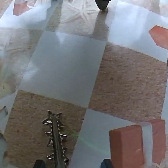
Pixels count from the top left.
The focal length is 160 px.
Input: What's the z-distance of point (160, 90) from the camera, in meters?
Output: Around 0.137 m.
Input: What's the z-distance of point (120, 119) from the camera, in meters?
Output: Around 0.129 m.
Input: What's the z-distance of point (57, 84) from the camera, in meters?
Output: Around 0.139 m.
Input: What's the z-distance of the silver spiked hair clip seen at (57, 149) from the camera, in meters?
Output: Around 0.115 m.
